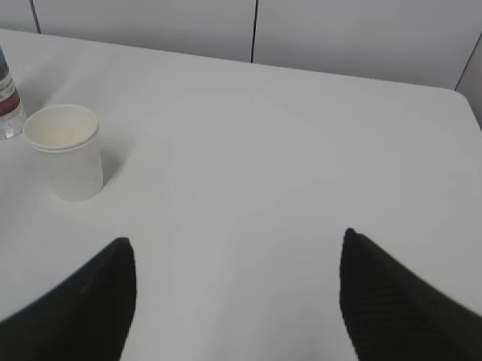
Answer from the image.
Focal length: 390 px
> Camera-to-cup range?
0.446m.
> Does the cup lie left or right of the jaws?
Left.
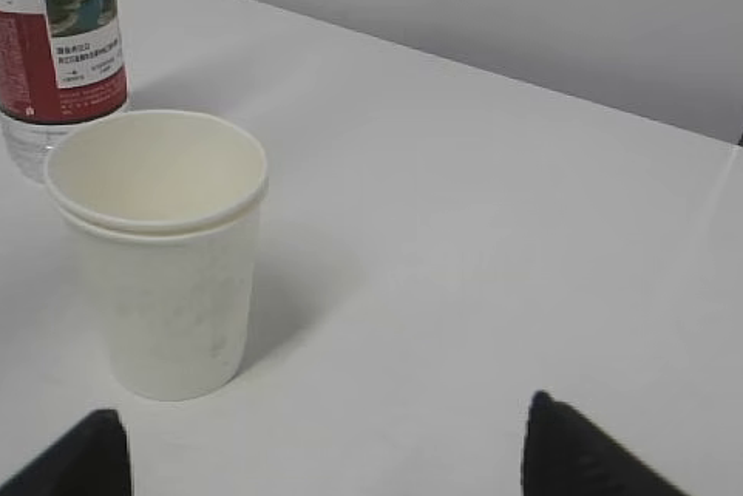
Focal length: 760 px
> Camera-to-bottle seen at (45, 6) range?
0.334m.
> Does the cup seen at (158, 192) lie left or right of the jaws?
Left.
